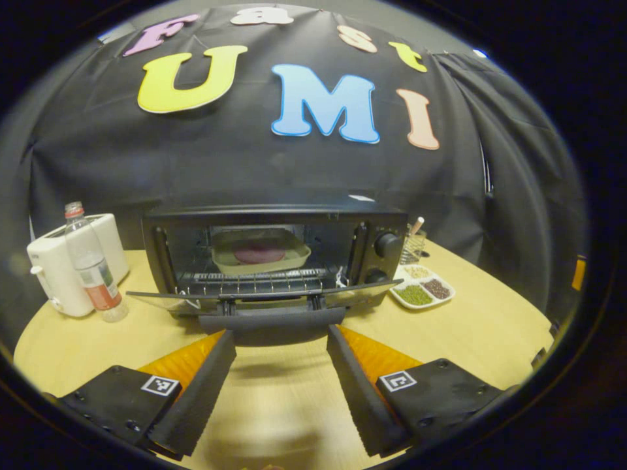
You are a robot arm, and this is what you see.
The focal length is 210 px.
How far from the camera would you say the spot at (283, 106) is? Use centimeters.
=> 50.8 centimeters
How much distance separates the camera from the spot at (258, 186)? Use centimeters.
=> 56.4 centimeters
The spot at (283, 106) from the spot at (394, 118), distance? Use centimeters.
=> 41.9 centimeters
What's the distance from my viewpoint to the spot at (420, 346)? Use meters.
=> 0.271 meters
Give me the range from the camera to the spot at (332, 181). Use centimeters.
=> 62.6 centimeters
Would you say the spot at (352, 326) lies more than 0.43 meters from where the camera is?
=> nope
